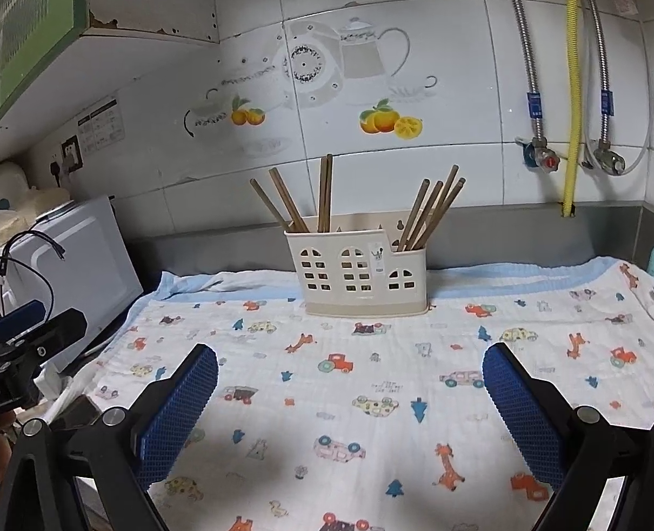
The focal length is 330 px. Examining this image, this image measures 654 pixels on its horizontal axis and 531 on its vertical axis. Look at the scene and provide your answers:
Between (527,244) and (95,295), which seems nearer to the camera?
(527,244)

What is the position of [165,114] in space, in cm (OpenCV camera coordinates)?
(-32.9, -29.8, 56.1)

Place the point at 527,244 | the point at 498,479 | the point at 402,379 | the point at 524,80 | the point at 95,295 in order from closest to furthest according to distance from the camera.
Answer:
the point at 498,479 < the point at 402,379 < the point at 524,80 < the point at 527,244 < the point at 95,295

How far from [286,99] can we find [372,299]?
35.7cm

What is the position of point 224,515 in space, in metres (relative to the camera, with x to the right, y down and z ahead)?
(-0.103, 0.243, 0.245)

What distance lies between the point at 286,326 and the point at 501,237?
1.280ft

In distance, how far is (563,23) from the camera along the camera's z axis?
1.071 ft

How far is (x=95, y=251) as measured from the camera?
556 mm

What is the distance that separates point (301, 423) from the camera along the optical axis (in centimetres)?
34.4

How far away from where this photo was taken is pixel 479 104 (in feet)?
1.453

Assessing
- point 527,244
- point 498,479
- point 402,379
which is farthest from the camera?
point 527,244

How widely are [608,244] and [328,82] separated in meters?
0.593

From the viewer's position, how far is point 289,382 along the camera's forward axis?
0.405 meters

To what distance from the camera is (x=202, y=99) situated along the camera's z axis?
53.4cm

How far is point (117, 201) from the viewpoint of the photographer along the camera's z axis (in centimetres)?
69.0

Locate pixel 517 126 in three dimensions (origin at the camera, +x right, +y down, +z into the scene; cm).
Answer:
(30.7, -22.6, 44.2)

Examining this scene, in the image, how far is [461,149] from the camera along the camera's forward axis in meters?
0.486

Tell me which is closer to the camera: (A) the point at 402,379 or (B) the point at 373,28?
(A) the point at 402,379

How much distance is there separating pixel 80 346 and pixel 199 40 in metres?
0.597

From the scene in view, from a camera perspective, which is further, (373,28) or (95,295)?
(95,295)

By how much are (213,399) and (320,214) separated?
282 millimetres

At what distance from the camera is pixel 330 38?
444mm

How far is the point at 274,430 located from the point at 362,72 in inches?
20.44
